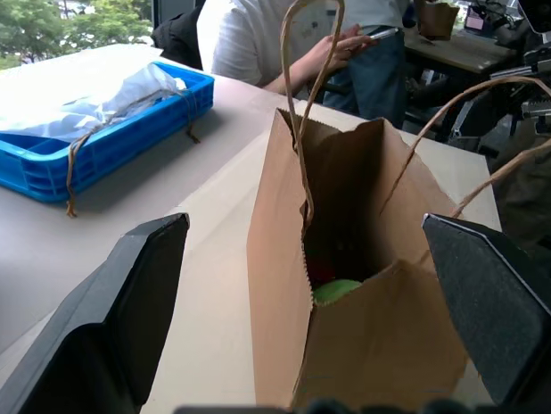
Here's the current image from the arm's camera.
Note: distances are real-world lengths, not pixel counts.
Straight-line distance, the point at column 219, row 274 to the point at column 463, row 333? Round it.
26 cm.
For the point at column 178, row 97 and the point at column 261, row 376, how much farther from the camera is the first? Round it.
28 cm.
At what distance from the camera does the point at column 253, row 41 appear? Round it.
87 cm.
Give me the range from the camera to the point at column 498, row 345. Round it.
7 cm.
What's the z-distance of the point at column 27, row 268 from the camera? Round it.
30 cm.
